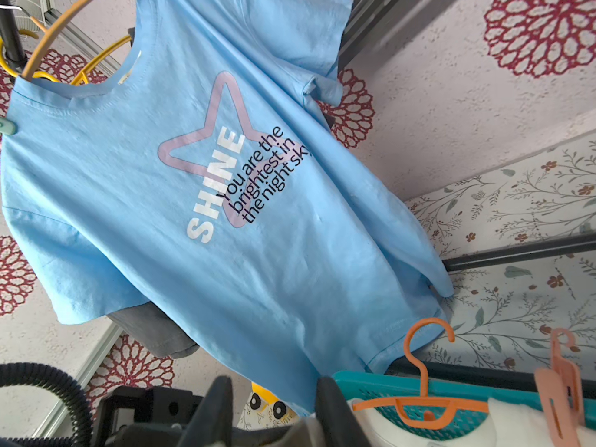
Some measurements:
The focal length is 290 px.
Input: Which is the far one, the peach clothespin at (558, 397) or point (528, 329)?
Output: My answer is point (528, 329).
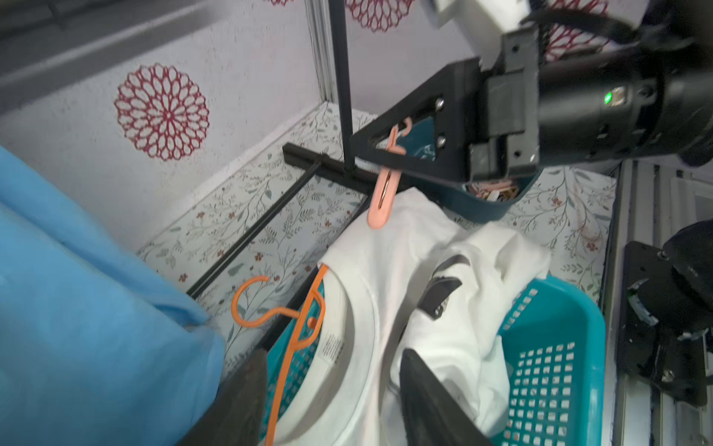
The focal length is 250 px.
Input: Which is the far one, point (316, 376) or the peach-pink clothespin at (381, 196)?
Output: My answer is point (316, 376).
